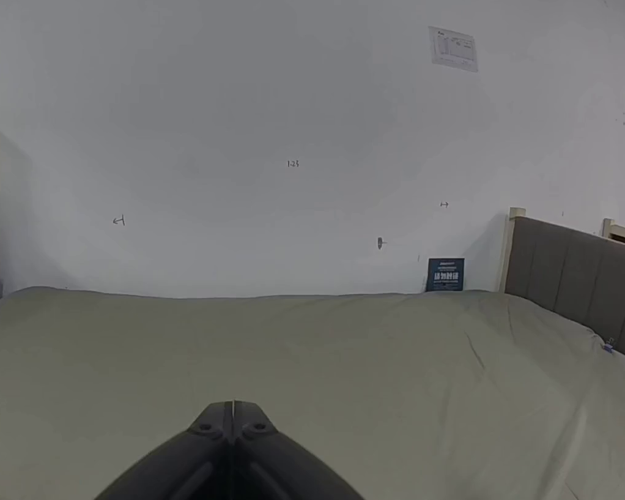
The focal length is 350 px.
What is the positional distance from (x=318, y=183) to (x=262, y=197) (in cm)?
21.0

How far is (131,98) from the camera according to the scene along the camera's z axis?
104.7 cm

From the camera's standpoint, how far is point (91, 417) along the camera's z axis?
481 millimetres

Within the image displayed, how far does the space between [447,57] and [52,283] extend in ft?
6.066

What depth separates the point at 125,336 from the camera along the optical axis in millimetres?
795

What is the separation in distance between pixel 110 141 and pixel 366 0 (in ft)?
3.642

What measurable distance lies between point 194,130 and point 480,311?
1170mm

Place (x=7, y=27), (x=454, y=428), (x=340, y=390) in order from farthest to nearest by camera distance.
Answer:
(x=7, y=27), (x=340, y=390), (x=454, y=428)

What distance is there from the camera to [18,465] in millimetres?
323

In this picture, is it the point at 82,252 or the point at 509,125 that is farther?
the point at 509,125

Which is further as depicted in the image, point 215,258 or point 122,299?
point 215,258

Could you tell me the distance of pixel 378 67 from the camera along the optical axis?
46.69 inches

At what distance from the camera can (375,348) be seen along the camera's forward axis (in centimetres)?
86.1

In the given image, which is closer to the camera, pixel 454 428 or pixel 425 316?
pixel 454 428

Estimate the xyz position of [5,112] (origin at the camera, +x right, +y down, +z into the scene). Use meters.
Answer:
(-1.195, -0.585, 0.938)

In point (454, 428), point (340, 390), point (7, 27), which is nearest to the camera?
point (454, 428)

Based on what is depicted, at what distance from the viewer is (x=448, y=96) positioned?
1.257m

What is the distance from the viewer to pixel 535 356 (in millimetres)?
795

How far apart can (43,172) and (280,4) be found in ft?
3.642

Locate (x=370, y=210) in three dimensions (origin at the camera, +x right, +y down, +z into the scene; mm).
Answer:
(218, -147, 1291)

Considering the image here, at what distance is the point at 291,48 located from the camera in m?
1.115

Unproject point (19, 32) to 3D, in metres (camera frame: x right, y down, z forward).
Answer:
(-1.124, -0.931, 0.867)

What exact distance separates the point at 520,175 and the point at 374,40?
0.847 m
